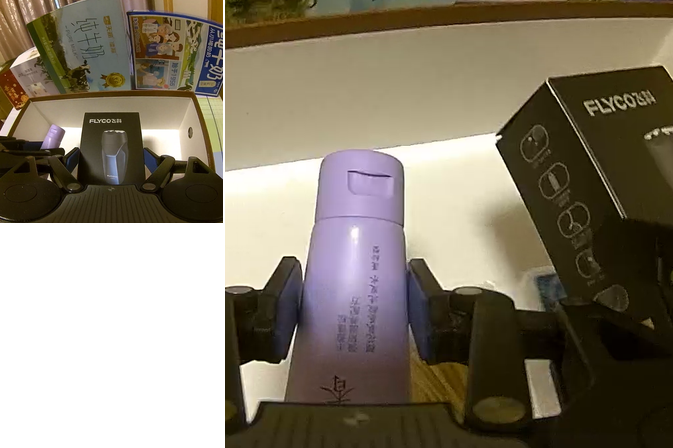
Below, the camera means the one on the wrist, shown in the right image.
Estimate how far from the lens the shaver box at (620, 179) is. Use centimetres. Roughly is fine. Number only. 16
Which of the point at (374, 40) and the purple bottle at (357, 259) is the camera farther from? point at (374, 40)
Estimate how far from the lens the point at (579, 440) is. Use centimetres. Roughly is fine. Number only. 6
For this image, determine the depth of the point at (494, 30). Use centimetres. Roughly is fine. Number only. 24
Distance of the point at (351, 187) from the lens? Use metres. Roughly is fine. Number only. 0.14
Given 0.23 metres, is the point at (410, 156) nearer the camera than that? no
